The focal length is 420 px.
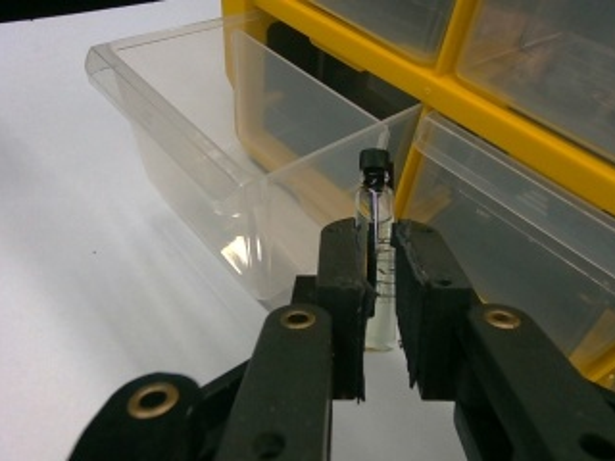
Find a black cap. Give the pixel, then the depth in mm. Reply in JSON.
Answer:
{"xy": [373, 160], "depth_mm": 94}

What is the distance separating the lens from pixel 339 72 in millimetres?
217

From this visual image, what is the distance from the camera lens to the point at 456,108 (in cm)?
16.5

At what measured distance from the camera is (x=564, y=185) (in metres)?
0.147

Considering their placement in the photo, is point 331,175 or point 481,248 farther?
point 481,248

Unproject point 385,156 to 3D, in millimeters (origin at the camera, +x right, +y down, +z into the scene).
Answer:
(18, -17, 95)

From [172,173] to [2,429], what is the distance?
0.422 feet

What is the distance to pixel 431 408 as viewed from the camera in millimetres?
195

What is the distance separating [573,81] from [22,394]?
251 mm

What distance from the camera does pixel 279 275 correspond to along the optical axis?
196 millimetres

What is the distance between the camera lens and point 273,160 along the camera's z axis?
10.57 inches

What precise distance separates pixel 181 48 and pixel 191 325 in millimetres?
142

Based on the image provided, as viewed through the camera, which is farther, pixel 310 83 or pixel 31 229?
pixel 31 229

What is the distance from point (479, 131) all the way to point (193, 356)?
0.542ft

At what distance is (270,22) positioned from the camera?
0.239 metres

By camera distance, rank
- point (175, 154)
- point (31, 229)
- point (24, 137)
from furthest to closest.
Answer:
point (24, 137) → point (31, 229) → point (175, 154)

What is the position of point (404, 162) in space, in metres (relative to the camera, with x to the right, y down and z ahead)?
(0.047, -0.033, 0.199)

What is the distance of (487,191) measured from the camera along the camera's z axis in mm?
161
